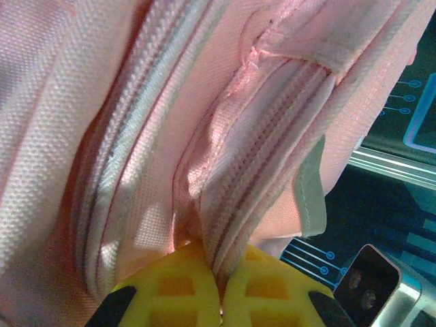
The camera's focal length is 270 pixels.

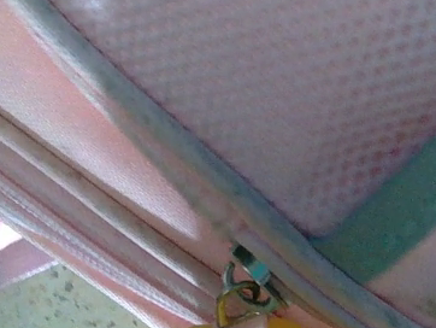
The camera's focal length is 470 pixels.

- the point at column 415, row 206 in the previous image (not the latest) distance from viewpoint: 58.5 centimeters.
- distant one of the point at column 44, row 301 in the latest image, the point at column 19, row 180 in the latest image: The point at column 44, row 301 in the latest image.
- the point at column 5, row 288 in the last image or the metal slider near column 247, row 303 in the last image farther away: The point at column 5, row 288 in the last image.
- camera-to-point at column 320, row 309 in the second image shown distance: 7.5 centimeters.
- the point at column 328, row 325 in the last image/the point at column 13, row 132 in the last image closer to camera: The point at column 328, row 325 in the last image.
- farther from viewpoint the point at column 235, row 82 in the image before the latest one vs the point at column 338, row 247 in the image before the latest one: The point at column 338, row 247 in the image before the latest one.
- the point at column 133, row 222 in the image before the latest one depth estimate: 7.8 centimeters.
